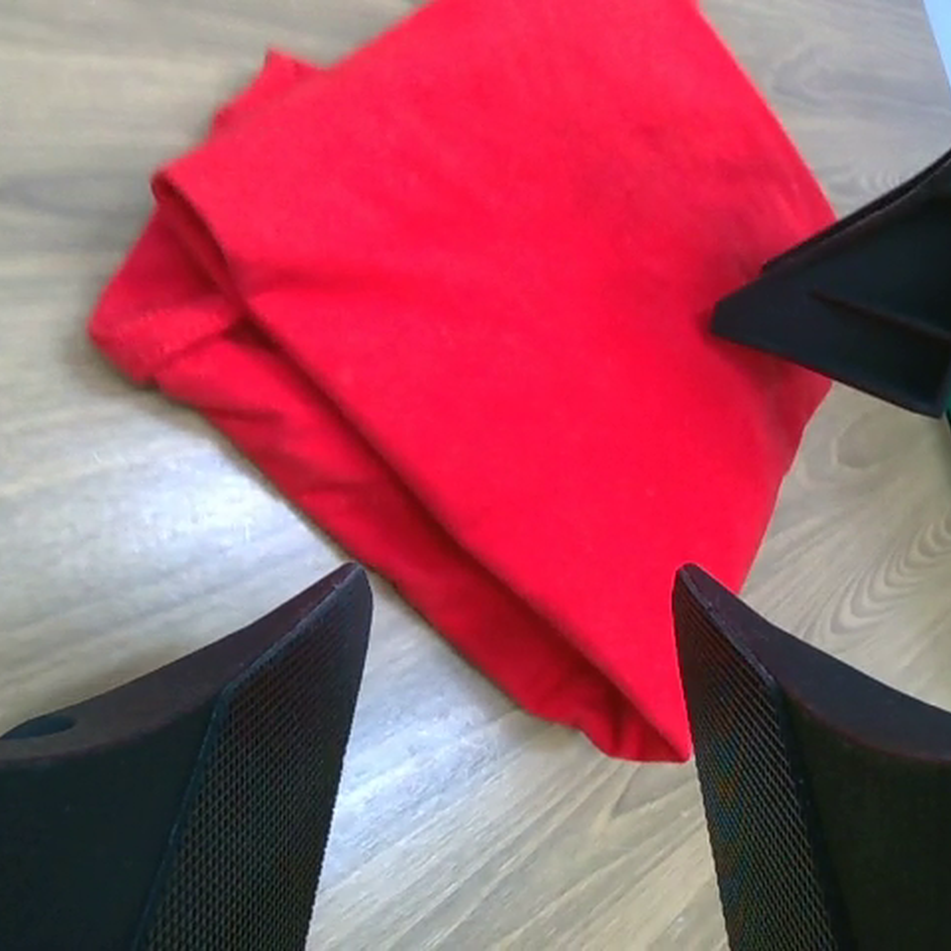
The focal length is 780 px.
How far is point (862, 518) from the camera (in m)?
0.40
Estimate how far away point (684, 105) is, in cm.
30.0
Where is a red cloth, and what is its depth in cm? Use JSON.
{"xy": [432, 268], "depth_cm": 21.5}
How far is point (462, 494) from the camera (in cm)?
20.4
